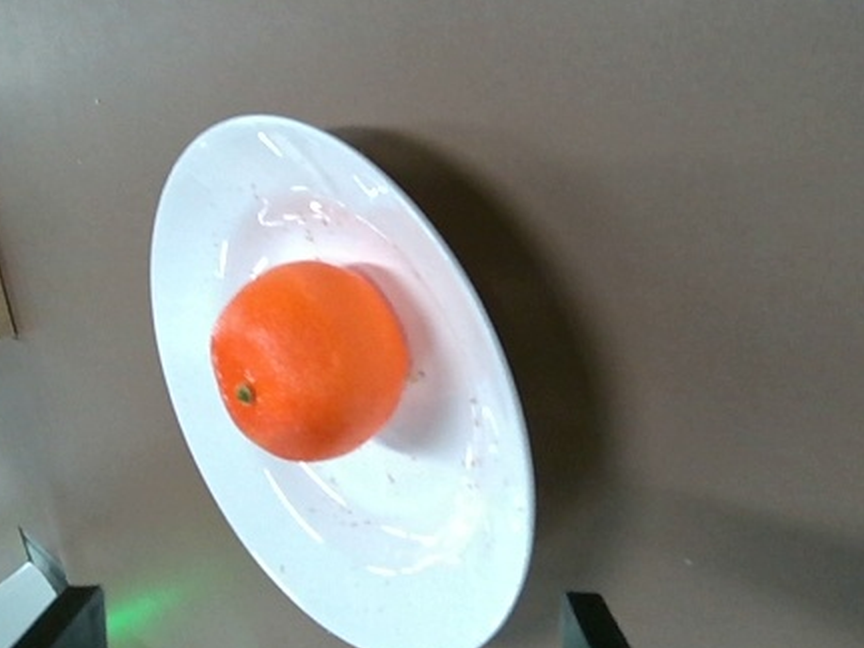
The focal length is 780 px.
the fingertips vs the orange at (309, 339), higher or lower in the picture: Lower
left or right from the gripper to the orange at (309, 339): Left
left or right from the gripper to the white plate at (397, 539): Right
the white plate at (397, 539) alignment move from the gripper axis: Right: 0.6 inches / down: 1.8 inches
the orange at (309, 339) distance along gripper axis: 4.0 inches
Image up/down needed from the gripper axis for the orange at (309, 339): Up
